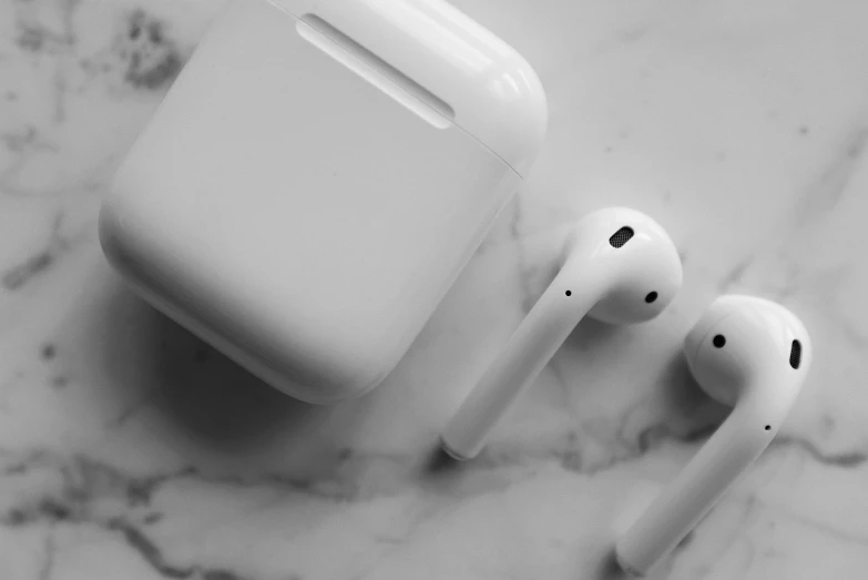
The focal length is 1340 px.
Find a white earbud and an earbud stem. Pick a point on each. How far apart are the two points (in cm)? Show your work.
White earbud: at (582, 285), depth ≈ 16.8 cm
Earbud stem: at (520, 363), depth ≈ 16.9 cm
Difference across the image ≈ 1.2 cm
Depth difference = 16.9 - 16.8 = 0.1 cm
Straight-line distance = √(difference across the image² + depth difference²) = √(1.2² + 0.1²) = 1.2 cm
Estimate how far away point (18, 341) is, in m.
0.179
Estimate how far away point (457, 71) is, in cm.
16.1
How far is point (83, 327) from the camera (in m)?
0.179
